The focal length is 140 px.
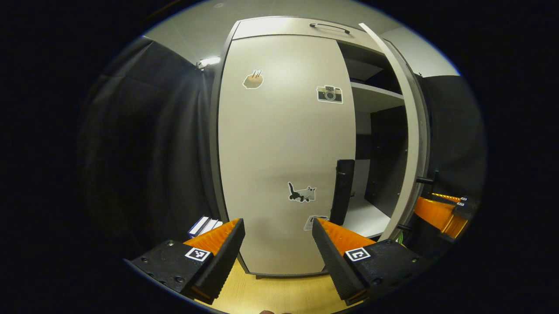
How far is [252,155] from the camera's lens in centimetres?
23.9

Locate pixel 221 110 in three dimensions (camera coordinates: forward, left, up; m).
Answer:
(0.228, 0.105, 0.102)

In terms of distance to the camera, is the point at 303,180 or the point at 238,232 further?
the point at 303,180

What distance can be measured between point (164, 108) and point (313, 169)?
919 mm

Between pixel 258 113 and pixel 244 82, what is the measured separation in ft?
0.263

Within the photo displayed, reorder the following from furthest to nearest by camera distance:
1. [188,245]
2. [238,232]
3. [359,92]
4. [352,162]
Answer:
[359,92] > [352,162] > [238,232] > [188,245]

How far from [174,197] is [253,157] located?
2.584 ft

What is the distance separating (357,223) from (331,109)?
45.3cm

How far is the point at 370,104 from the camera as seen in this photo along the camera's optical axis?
1.192 feet

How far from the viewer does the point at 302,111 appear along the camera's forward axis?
22.3 cm

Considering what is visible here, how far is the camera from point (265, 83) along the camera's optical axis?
0.218 m

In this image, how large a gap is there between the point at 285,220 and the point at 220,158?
0.191 meters

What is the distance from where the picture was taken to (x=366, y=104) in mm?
362

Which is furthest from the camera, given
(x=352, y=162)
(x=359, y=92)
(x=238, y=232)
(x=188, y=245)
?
(x=359, y=92)

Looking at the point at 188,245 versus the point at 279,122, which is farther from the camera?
the point at 279,122

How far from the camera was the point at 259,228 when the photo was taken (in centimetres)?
26.8

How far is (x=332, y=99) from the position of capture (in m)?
0.216

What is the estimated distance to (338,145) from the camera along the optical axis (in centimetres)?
22.9

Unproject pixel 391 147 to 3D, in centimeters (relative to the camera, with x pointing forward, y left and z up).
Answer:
(39.0, -41.2, 4.8)

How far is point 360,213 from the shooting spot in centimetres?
45.7

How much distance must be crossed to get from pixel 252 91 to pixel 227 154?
0.454 ft

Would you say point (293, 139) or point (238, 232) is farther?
point (293, 139)

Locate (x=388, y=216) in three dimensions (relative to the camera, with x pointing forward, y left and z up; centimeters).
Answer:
(37.7, -42.8, -25.4)
